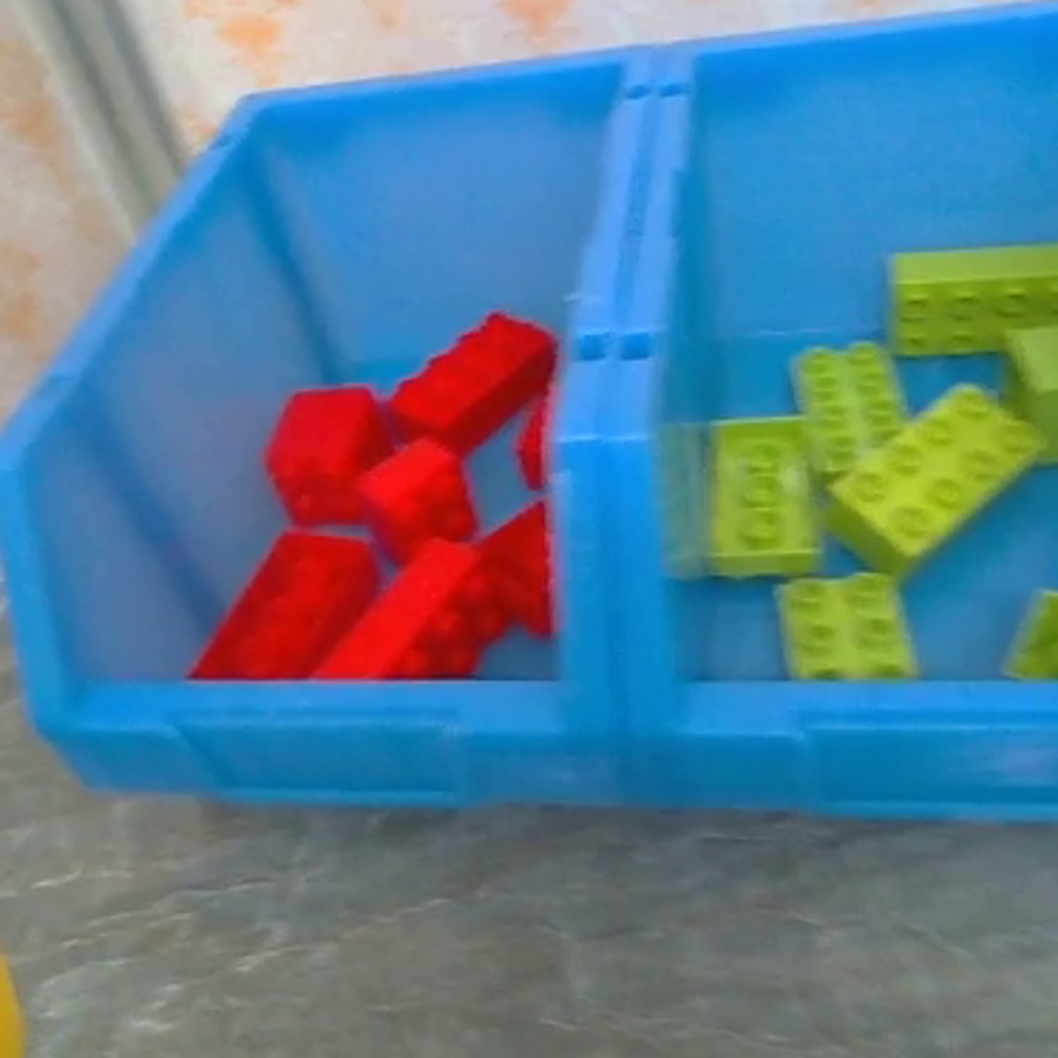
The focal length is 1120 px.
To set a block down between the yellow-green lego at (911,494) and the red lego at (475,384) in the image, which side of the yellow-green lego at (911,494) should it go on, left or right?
left
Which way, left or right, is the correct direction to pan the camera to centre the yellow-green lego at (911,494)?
right
